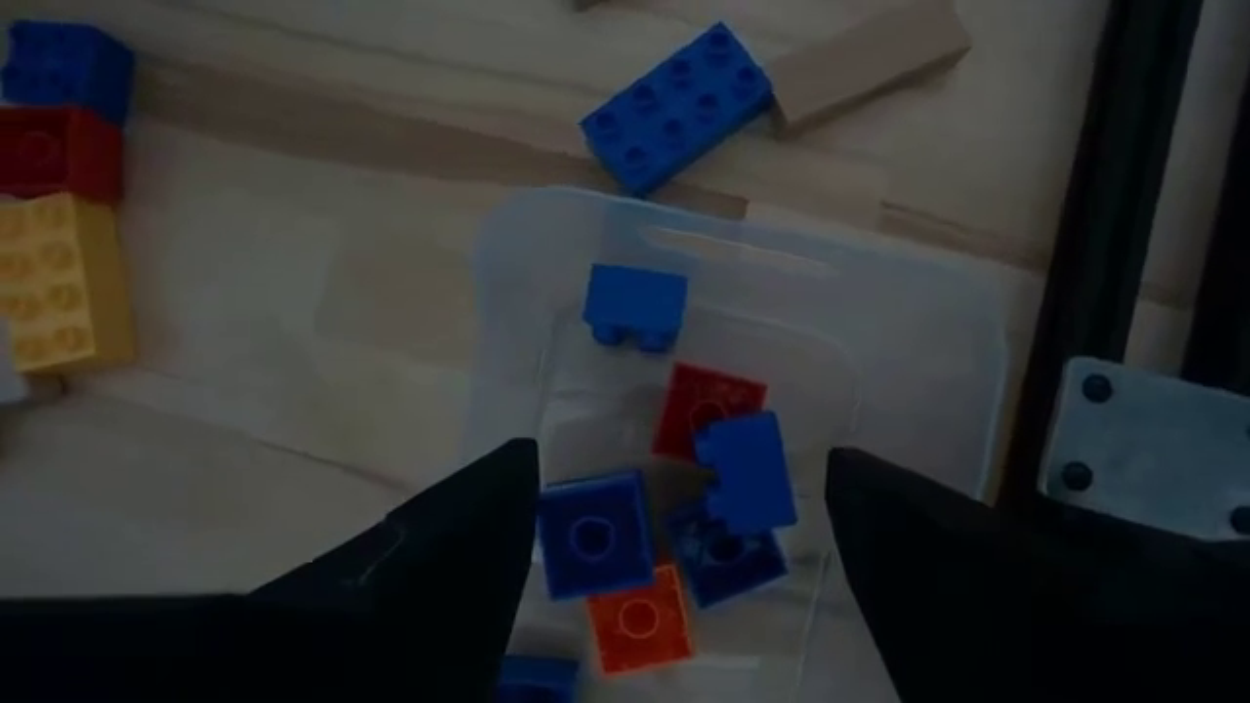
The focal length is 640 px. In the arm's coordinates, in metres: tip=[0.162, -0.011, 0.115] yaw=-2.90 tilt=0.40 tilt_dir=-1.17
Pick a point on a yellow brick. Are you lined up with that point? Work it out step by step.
Yellow brick: pixel (63, 272)
Spot straight below the gripper: (682, 420)
Error right in the image ≈ -0.229 m
Error up in the image ≈ 0.052 m
Image right, in the arm's axes = (cos(yaw), sin(yaw)) = (cos(-2.90), sin(-2.90)) = (-0.971, -0.239)
Image up, in the arm's axes = (-sin(yaw), cos(yaw)) = (0.239, -0.971)
Move = error right × image right + error up × image up = -0.229 × (-0.971, -0.239) + 0.052 × (0.239, -0.971) = (0.235, 0.004) m
Target = tip + move = (0.162, -0.011) + (0.235, 0.004) = (0.397, -0.007) m
Length of the move = √(0.235² + 0.004²) = 0.235 m
Lined up (within 0.02 m)? 0.235 ≥ 0.02, so no
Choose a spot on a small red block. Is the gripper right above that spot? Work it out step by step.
Small red block: pixel (59, 143)
Spot straight below the gripper: (682, 420)
Error right in the image ≈ -0.233 m
Error up in the image ≈ 0.102 m
Image right, in the arm's axes = (cos(yaw), sin(yaw)) = (cos(-2.90), sin(-2.90)) = (-0.971, -0.239)
Image up, in the arm's axes = (-sin(yaw), cos(yaw)) = (0.239, -0.971)
Move = error right × image right + error up × image up = -0.233 × (-0.971, -0.239) + 0.102 × (0.239, -0.971) = (0.251, -0.043) m
Target = tip + move = (0.162, -0.011) + (0.251, -0.043) = (0.413, -0.054) m
Length of the move = √(0.251² + (-0.043)²) = 0.255 m
Lined up (within 0.02 m)? 0.255 ≥ 0.02, so no
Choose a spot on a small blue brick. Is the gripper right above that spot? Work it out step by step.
Small blue brick: pixel (706, 90)
Spot straight below the gripper: (682, 420)
Error right in the image ≈ 0.009 m
Error up in the image ≈ 0.116 m
Image right, in the arm's axes = (cos(yaw), sin(yaw)) = (cos(-2.90), sin(-2.90)) = (-0.971, -0.239)
Image up, in the arm's axes = (-sin(yaw), cos(yaw)) = (0.239, -0.971)
Move = error right × image right + error up × image up = 0.009 × (-0.971, -0.239) + 0.116 × (0.239, -0.971) = (0.019, -0.115) m
Target = tip + move = (0.162, -0.011) + (0.019, -0.115) = (0.181, -0.126) m
Length of the move = √(0.019² + (-0.115)²) = 0.117 m
Lined up (within 0.02 m)? 0.117 ≥ 0.02, so no
